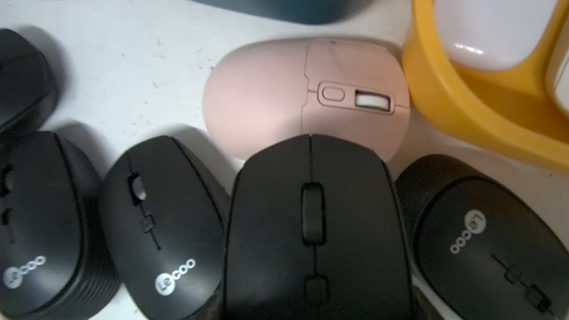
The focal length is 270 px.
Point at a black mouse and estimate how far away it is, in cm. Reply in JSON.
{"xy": [316, 226], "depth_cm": 7.8}
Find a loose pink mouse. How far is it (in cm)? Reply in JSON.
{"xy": [303, 98], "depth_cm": 11.8}
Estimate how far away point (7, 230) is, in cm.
12.6
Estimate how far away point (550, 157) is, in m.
0.08
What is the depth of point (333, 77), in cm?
12.1
